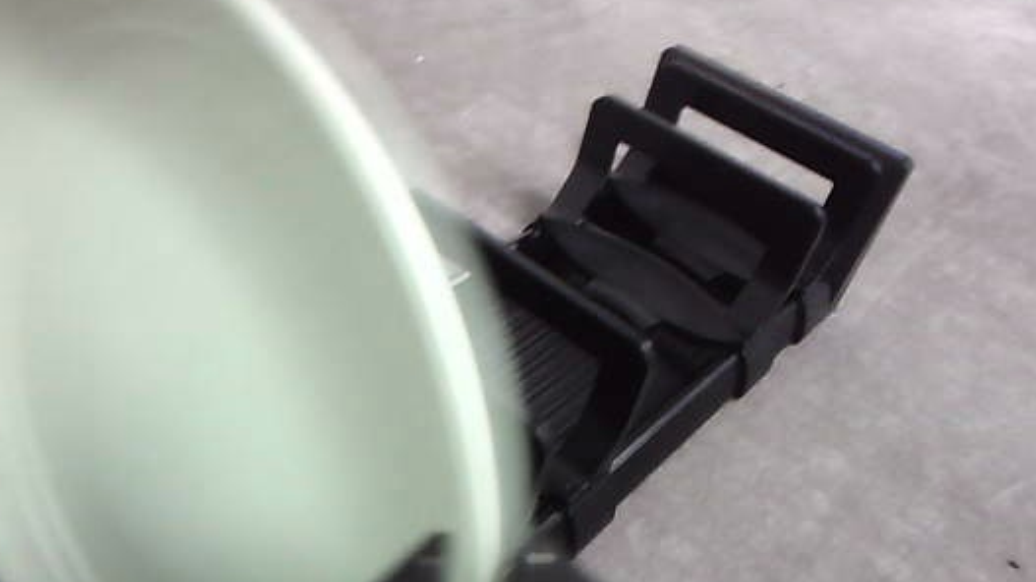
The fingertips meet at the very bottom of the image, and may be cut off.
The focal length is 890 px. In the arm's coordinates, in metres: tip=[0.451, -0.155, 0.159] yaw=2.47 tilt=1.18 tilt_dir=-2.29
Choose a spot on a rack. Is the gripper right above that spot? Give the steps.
Rack: at (708, 242)
Going straight down, the gripper lands at: (486, 561)
Offset right in the image ≈ 0.104 m
Offset up in the image ≈ 0.234 m
Image right, in the arm's axes = (cos(yaw), sin(yaw)) = (cos(2.47), sin(2.47)) = (-0.783, 0.622)
Image up, in the arm's axes = (-sin(yaw), cos(yaw)) = (-0.622, -0.783)
Move = offset right * image right + offset up * image up = 0.104 * (-0.783, 0.622) + 0.234 * (-0.622, -0.783) = (-0.227, -0.119) m
Goal = tip + move = (0.451, -0.155) + (-0.227, -0.119) = (0.224, -0.274) m
Distance to move = sqrt((-0.227)^2 + (-0.119)^2) = 0.256 m
Lined up (within 0.02 m)? 0.256 >= 0.02, so no
